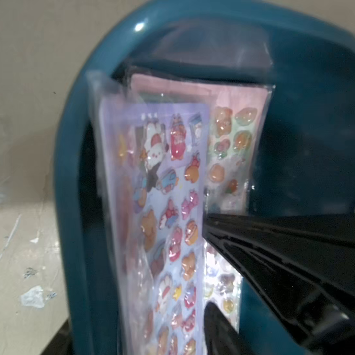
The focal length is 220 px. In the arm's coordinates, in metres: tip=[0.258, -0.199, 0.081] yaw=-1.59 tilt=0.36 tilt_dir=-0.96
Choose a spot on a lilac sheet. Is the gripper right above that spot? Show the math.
Lilac sheet: pixel (170, 202)
Going straight down, the gripper lands at: (120, 237)
Gap right in the picture ≈ 0.019 m
Gap up in the picture ≈ 0.037 m
Picture right, in the arm's axes = (cos(yaw), sin(yaw)) = (cos(-1.59), sin(-1.59)) = (-0.019, -1.000)
Picture up, in the arm's axes = (-sin(yaw), cos(yaw)) = (1.000, -0.019)
Move = gap right · picture right + gap up · picture up = 0.019 · (-0.019, -1.000) + 0.037 · (1.000, -0.019) = (0.037, -0.020) m
Goal = tip + move = (0.258, -0.199) + (0.037, -0.020) = (0.295, -0.219) m
Length of the move = √(0.037² + (-0.020)²) = 0.042 m
Lined up (within 0.02 m)? 0.042 ≥ 0.02, so no
